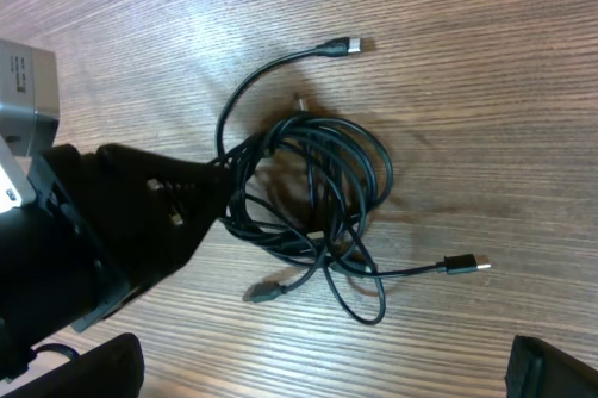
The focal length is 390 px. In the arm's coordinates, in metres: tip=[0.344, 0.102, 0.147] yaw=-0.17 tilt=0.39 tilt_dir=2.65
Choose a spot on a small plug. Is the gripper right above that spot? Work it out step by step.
Small plug: pixel (469, 262)
Where the gripper would land: (427, 197)
Error right in the picture ≈ 0.029 m
Error up in the picture ≈ -0.038 m
Picture right, in the arm's axes = (cos(yaw), sin(yaw)) = (cos(-0.17), sin(-0.17)) = (0.986, -0.169)
Picture up, in the arm's axes = (-sin(yaw), cos(yaw)) = (0.169, 0.986)
Move = error right * picture right + error up * picture up = 0.029 * (0.986, -0.169) + (-0.038) * (0.169, 0.986) = (0.022, -0.042) m
New position = tip + move = (0.344, 0.102) + (0.022, -0.042) = (0.366, 0.060) m
Distance to move = sqrt(0.022^2 + (-0.042)^2) = 0.047 m
Lined up (within 0.02 m)? 0.047 >= 0.02, so no
